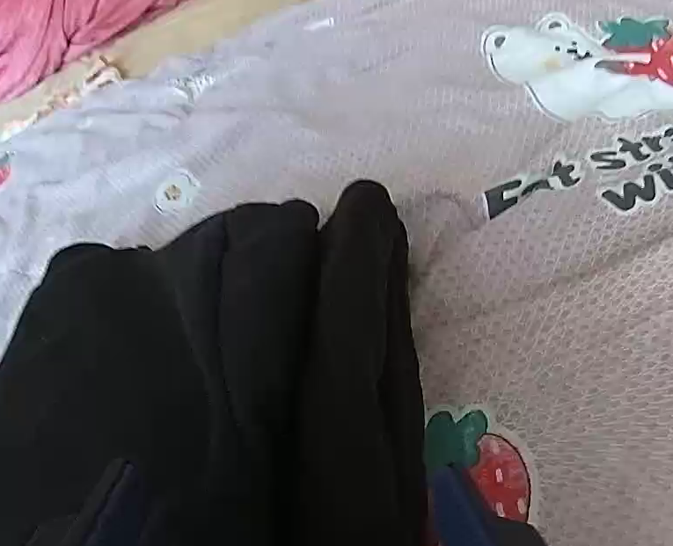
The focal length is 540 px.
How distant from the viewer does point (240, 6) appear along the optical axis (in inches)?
27.94

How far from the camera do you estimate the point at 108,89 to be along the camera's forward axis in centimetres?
58.3

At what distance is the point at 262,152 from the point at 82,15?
0.859 meters

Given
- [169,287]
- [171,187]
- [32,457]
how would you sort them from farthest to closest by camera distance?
[171,187]
[169,287]
[32,457]

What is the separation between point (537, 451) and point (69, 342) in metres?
0.194

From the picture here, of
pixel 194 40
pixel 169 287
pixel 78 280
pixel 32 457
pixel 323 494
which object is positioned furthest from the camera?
pixel 194 40

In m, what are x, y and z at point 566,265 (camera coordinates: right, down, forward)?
(0.093, -0.005, 0.206)

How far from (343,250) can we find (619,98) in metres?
0.194

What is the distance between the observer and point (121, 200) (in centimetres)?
38.8

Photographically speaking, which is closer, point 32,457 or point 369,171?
point 32,457

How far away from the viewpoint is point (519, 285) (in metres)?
0.209

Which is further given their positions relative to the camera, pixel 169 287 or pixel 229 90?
pixel 229 90

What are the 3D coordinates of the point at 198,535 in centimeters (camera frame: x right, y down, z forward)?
(-3.5, 6.7, 12.3)

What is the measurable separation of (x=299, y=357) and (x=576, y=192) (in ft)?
0.491

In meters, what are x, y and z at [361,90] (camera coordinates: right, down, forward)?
(0.019, -0.127, 0.361)

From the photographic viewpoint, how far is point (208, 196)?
0.342m

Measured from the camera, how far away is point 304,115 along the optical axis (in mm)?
366

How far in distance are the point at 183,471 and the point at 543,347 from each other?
133mm

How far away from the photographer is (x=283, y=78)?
42.6 centimetres

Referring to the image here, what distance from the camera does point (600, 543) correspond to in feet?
0.443

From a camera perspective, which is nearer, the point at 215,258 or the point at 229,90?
the point at 215,258

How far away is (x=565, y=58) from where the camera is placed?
0.301m

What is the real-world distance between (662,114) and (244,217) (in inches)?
8.85
